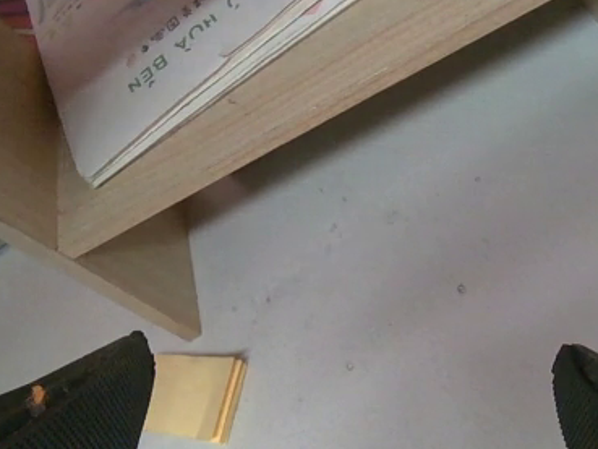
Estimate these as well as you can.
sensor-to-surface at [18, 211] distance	12.8 inches
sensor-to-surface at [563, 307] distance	12.5 inches
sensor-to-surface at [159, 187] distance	12.7 inches
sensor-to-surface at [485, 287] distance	13.6 inches
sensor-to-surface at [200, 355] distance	16.4 inches
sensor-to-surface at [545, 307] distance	12.7 inches
